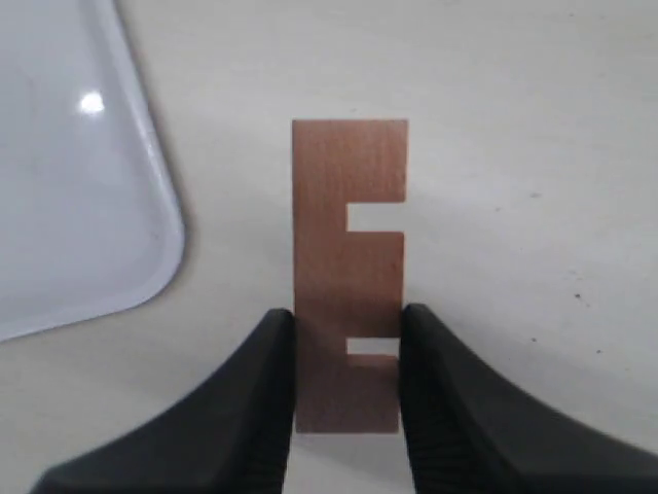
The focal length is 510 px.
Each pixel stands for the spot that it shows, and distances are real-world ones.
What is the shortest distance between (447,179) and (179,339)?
13.4cm

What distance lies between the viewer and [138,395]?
22.4 centimetres

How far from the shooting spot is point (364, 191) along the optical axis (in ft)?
0.367

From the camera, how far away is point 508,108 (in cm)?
21.0

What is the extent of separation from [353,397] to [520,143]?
0.455 feet

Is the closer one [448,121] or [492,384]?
[492,384]

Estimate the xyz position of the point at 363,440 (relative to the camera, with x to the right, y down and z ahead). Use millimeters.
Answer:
(15, 91, 218)

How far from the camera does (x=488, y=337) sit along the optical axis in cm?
21.3

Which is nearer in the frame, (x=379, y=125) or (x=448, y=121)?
(x=379, y=125)

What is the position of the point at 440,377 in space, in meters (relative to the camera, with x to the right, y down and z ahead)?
(0.018, 0.024, 0.083)

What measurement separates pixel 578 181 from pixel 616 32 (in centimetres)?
6.2

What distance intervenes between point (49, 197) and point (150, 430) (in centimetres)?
18.6

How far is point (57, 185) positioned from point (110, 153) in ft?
0.090

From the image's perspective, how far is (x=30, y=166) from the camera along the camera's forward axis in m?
0.221

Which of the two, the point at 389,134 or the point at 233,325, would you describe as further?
the point at 233,325

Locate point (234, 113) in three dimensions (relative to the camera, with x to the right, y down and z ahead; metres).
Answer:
(-0.040, -0.048, 0.217)

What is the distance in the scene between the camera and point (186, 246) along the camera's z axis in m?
0.220

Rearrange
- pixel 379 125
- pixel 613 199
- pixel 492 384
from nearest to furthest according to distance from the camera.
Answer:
pixel 492 384, pixel 379 125, pixel 613 199

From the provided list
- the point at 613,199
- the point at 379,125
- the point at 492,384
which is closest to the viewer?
the point at 492,384

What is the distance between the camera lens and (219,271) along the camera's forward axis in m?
0.220

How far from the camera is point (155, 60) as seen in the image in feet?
0.715

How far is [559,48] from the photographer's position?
0.208 meters
